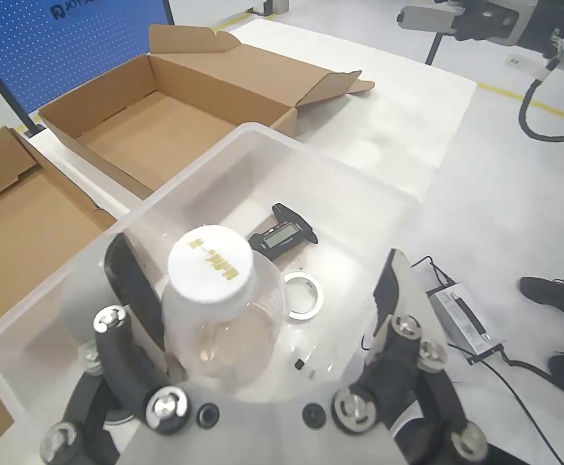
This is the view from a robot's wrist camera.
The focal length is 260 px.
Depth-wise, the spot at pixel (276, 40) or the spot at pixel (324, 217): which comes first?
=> The spot at pixel (324, 217).
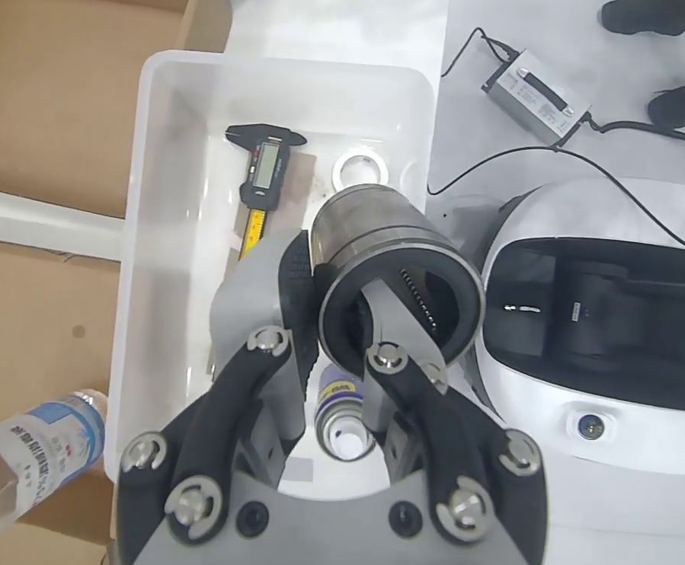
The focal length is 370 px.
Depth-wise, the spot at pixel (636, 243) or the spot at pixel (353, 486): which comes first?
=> The spot at pixel (353, 486).
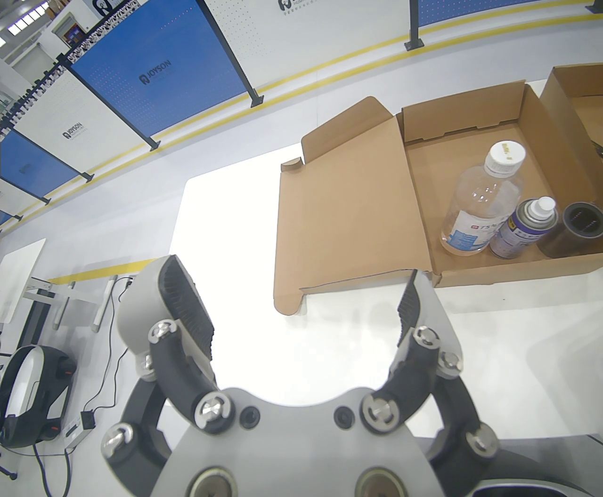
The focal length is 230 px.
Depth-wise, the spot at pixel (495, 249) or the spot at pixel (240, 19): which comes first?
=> The spot at pixel (495, 249).
